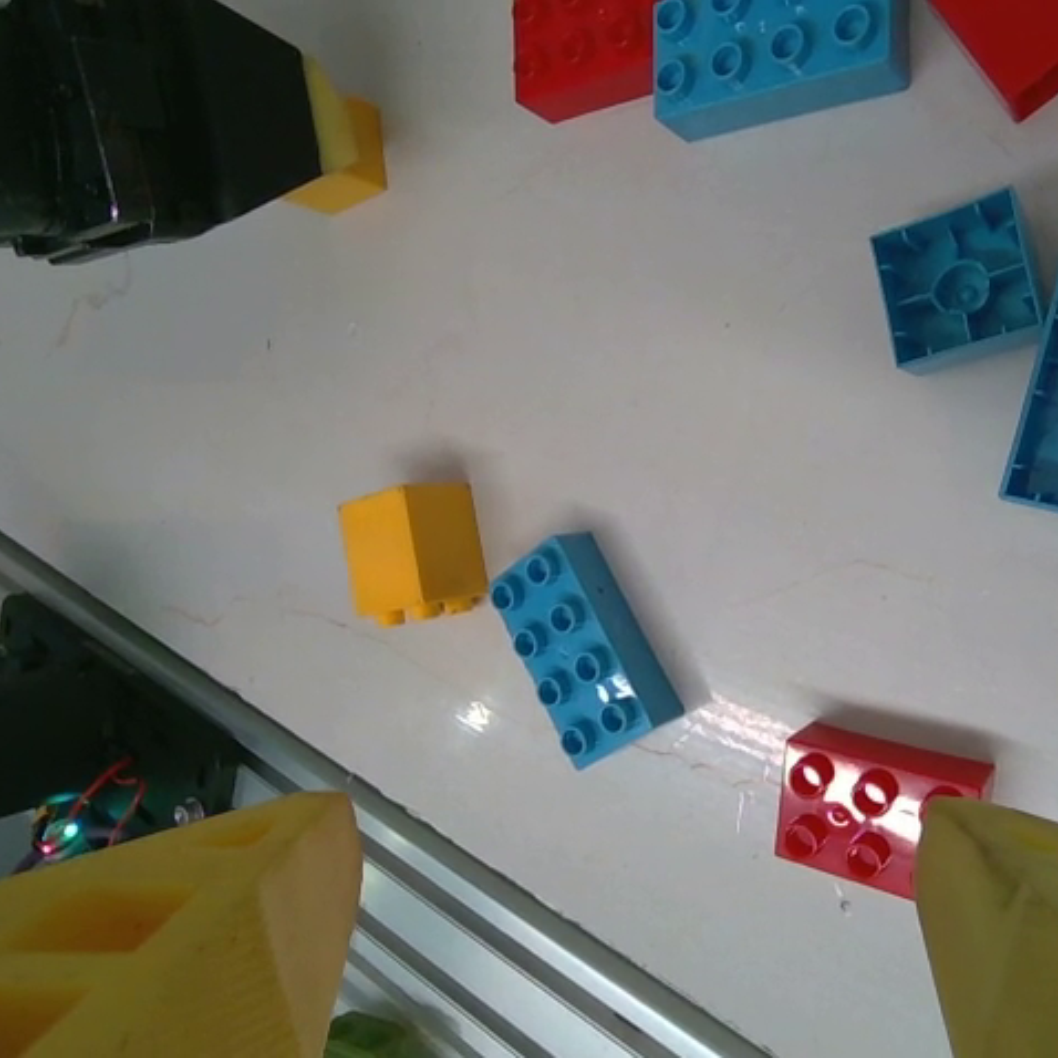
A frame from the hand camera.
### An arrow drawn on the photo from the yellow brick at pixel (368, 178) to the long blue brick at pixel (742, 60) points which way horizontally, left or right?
right

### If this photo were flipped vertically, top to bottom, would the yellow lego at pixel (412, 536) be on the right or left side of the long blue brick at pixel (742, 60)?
left

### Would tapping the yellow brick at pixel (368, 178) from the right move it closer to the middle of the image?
no

